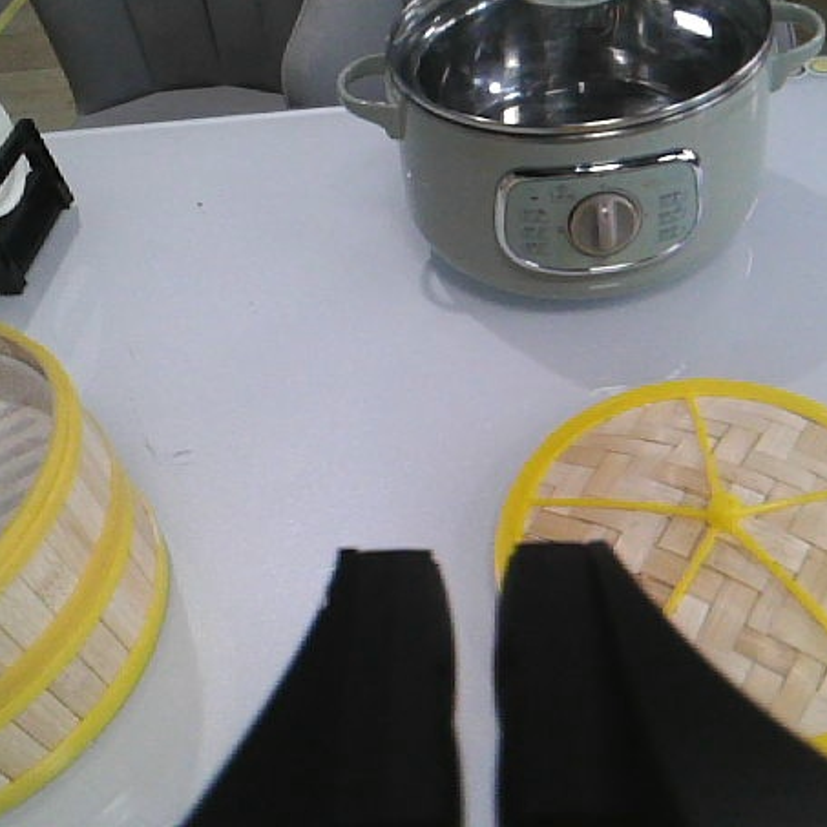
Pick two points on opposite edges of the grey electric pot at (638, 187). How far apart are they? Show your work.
True span ≈ 25.4 cm
Edges: (392, 33), (756, 188)
Span in the image = √((756 − 392)² + (188 − 33)²) = 396 px
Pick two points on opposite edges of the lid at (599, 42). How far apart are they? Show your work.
True span ≈ 23.1 cm
Edges: (391, 42), (769, 42)
Span in the image = 769 − 391 = 378 px
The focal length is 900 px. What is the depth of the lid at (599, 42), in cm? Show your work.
Distance = focal length × true span / span in the image = 900 × 23.1 / 378 = 55.0 cm
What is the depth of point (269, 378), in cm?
58.8
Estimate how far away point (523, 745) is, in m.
0.082
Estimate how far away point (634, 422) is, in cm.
49.8
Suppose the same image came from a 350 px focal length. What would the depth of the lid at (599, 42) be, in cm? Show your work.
Distance = focal length × true span / span in the image = 350 × 23.1 / 378 = 21.4 cm
